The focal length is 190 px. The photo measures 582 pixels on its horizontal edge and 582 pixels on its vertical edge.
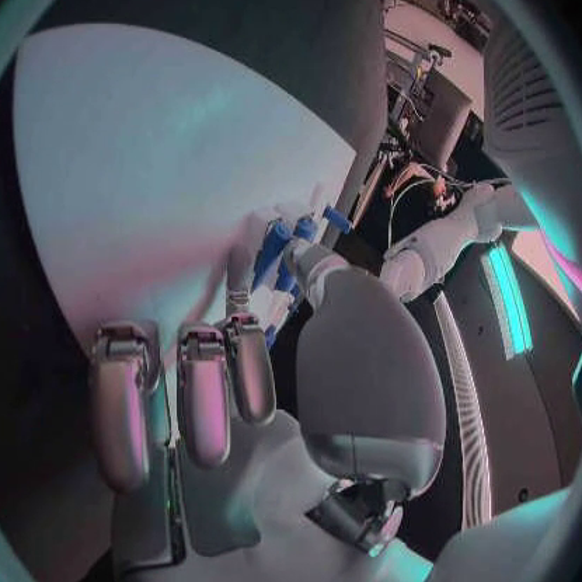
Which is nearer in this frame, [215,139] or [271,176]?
[215,139]

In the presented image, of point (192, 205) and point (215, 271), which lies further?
point (215, 271)

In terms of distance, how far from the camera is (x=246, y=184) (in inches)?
4.11

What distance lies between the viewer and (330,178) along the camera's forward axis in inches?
9.62

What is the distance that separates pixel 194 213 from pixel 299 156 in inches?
3.98

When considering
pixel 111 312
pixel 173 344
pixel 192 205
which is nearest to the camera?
pixel 111 312

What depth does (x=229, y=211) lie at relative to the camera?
103mm

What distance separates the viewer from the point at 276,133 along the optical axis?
0.345 feet

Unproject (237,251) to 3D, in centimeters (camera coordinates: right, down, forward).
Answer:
(-3.6, -2.2, 12.5)

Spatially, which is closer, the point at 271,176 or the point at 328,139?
the point at 271,176

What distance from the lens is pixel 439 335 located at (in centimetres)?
213.0

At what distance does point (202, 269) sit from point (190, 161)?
0.054 metres

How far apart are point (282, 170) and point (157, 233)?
0.098 meters

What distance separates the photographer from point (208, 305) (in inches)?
5.02

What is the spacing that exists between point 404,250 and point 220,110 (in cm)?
46.3

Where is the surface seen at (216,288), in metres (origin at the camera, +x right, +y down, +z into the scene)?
(-0.053, -0.002, 0.128)

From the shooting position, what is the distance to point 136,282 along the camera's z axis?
0.065 m

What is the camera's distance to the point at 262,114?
0.282ft

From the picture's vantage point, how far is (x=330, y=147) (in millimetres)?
191

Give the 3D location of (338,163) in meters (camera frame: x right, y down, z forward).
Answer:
(0.071, -0.147, 0.247)

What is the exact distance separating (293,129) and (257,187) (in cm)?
4.5

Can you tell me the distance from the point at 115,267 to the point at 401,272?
1.516 ft

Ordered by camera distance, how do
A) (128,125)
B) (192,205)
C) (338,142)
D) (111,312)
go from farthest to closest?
(338,142)
(192,205)
(111,312)
(128,125)
